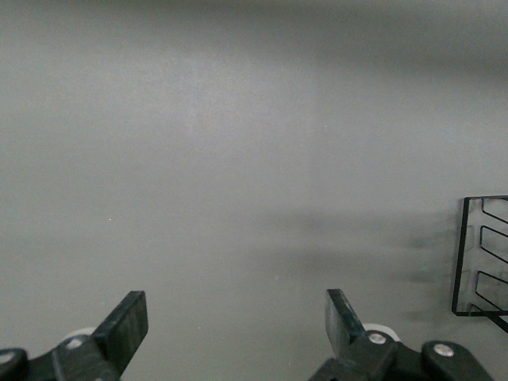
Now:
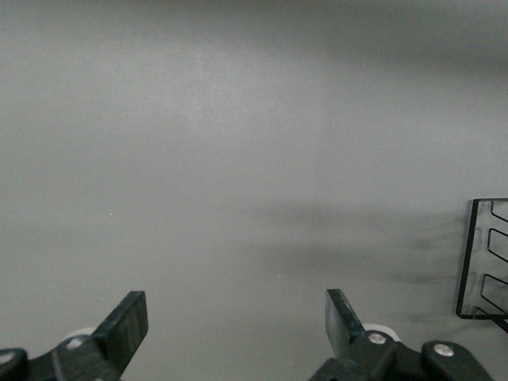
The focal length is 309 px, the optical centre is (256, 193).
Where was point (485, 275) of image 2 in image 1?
[478, 272]
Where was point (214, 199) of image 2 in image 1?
[211, 203]
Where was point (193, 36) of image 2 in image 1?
[187, 45]
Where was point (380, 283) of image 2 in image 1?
[376, 282]
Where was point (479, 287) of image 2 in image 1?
[473, 284]
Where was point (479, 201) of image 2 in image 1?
[470, 199]
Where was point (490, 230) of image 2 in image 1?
[482, 227]
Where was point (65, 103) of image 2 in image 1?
[64, 112]
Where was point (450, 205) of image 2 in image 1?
[442, 204]
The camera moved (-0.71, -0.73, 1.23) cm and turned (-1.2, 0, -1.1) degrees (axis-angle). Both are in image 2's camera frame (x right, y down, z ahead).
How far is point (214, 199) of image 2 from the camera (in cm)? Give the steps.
Same point in image 1: (211, 203)
Lens distortion: small
Without the rotation = (211, 203) rotated by (1.2, 0, 1.1) degrees = (211, 196)
Shift in x = 211 − 214 = -3 px, too small to triangulate
Estimated depth ≈ 54.5 cm
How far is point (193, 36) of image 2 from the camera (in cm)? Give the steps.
Same point in image 1: (187, 45)
Lens distortion: small
Without the rotation = (187, 45) rotated by (1.2, 0, 1.1) degrees = (189, 36)
Shift in x = 189 − 193 = -4 px, too small to triangulate
Estimated depth ≈ 49.3 cm
